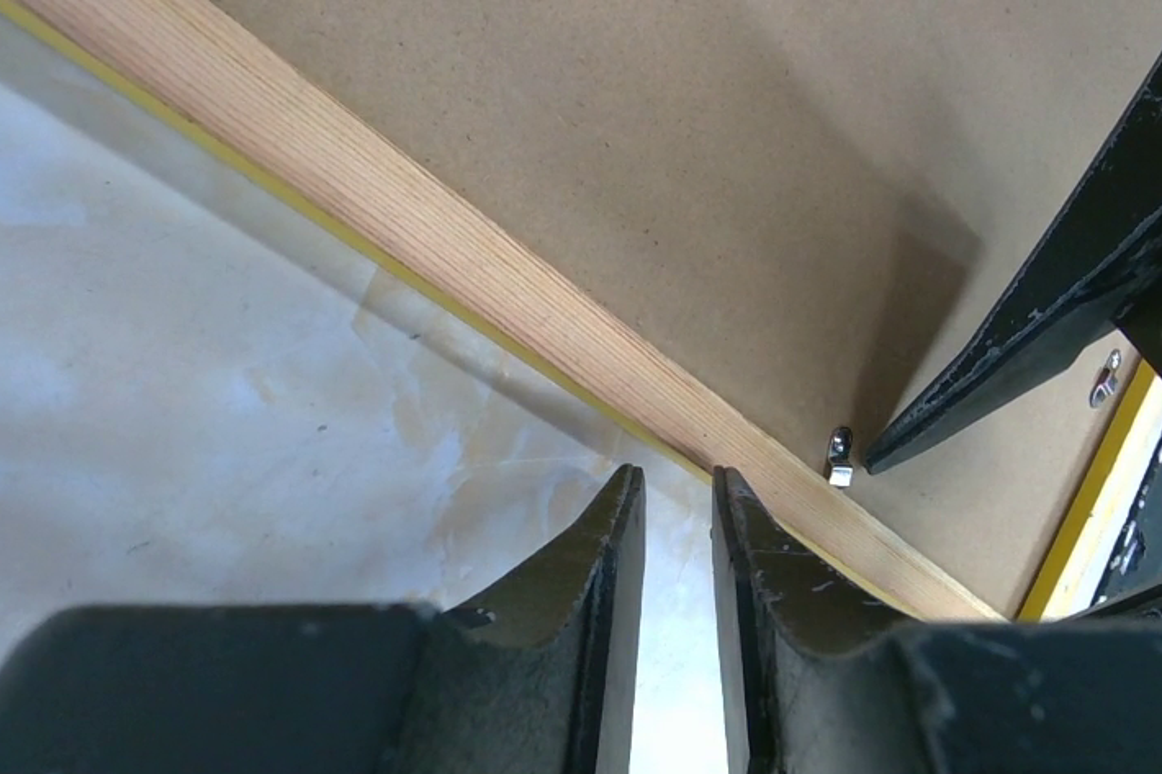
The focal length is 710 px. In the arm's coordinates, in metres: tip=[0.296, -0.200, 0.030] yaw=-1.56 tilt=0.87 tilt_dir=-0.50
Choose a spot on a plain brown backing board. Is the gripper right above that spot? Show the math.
Plain brown backing board: pixel (789, 167)
Spot straight below the gripper: (670, 480)
Gap right in the picture ~ 0.033 m
Gap up in the picture ~ 0.068 m
Picture right, in the arm's axes = (cos(yaw), sin(yaw)) = (cos(-1.56), sin(-1.56)) = (0.011, -1.000)
Picture up, in the arm's axes = (-sin(yaw), cos(yaw)) = (1.000, 0.011)
Move = gap right * picture right + gap up * picture up = 0.033 * (0.011, -1.000) + 0.068 * (1.000, 0.011) = (0.068, -0.032) m
Target = tip + move = (0.296, -0.200) + (0.068, -0.032) = (0.364, -0.232) m
Length of the move = sqrt(0.068**2 + (-0.032)**2) = 0.075 m
Lined up (within 0.02 m)? 0.075 >= 0.02, so no
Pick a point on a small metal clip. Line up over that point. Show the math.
Small metal clip: pixel (842, 437)
Spot straight below the gripper: (670, 480)
Gap right in the picture ~ 0.054 m
Gap up in the picture ~ 0.002 m
Picture right, in the arm's axes = (cos(yaw), sin(yaw)) = (cos(-1.56), sin(-1.56)) = (0.011, -1.000)
Picture up, in the arm's axes = (-sin(yaw), cos(yaw)) = (1.000, 0.011)
Move = gap right * picture right + gap up * picture up = 0.054 * (0.011, -1.000) + 0.002 * (1.000, 0.011) = (0.003, -0.054) m
Target = tip + move = (0.296, -0.200) + (0.003, -0.054) = (0.299, -0.254) m
Length of the move = sqrt(0.003**2 + (-0.054)**2) = 0.054 m
Lined up to begin with (within 0.02 m)? 0.054 >= 0.02, so no
